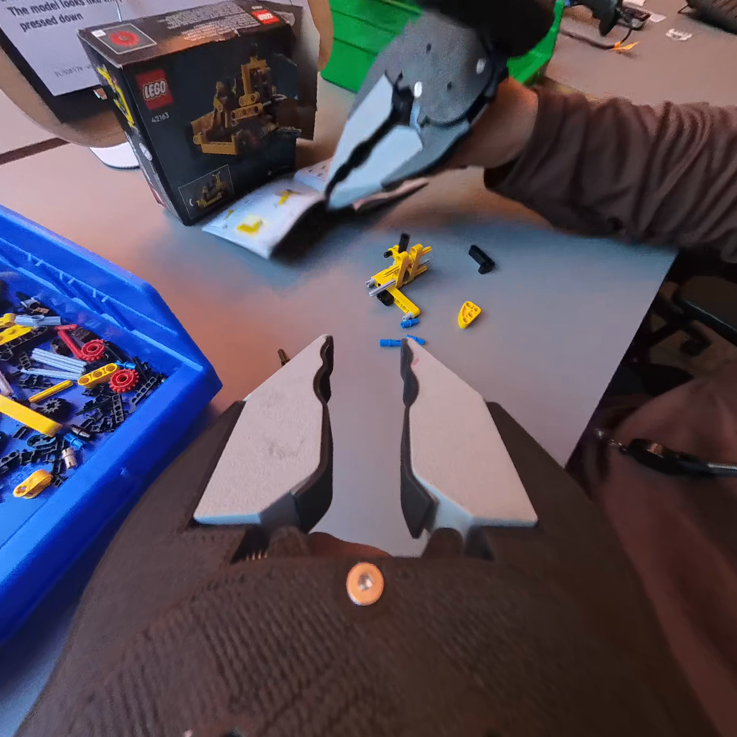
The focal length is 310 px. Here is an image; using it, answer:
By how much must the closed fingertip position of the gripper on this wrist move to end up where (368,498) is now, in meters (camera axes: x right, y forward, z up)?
(0.000, 0.044, -0.097)

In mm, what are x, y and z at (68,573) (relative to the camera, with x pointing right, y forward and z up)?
(-160, 165, -110)

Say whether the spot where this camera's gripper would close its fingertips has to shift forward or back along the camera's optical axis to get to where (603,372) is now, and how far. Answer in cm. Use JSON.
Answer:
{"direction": "forward", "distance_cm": 10.6}

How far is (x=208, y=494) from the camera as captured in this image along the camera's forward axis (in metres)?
0.067

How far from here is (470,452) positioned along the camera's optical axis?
0.077m

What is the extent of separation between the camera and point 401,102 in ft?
0.793

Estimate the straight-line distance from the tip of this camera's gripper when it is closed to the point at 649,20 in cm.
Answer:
110.6

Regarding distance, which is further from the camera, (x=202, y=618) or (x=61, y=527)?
(x=61, y=527)

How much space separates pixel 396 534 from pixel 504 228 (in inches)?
12.70

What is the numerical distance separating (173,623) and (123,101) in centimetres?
30.7

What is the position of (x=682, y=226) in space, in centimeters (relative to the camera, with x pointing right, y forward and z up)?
(30.1, 29.6, 13.6)

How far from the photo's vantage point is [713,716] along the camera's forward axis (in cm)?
16.2

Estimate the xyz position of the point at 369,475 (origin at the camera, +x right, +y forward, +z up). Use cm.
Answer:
(0.1, 20.4, -7.0)

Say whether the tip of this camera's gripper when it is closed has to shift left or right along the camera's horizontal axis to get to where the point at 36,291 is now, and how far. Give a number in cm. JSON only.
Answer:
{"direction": "left", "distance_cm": 23.0}

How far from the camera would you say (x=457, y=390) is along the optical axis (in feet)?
0.323

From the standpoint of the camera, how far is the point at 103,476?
0.143 metres

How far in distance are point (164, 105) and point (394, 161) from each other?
16.7cm

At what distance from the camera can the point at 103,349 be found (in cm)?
21.6

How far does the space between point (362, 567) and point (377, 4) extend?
560mm

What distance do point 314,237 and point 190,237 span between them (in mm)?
115

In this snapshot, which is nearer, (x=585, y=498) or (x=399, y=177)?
(x=585, y=498)

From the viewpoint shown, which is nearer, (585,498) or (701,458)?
(585,498)

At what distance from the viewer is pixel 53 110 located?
0.231 m

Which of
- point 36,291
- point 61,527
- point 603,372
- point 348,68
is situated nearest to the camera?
point 61,527

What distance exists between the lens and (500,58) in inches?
7.69

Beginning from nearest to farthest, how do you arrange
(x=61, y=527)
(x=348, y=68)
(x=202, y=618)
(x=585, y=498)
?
(x=202, y=618) → (x=585, y=498) → (x=61, y=527) → (x=348, y=68)
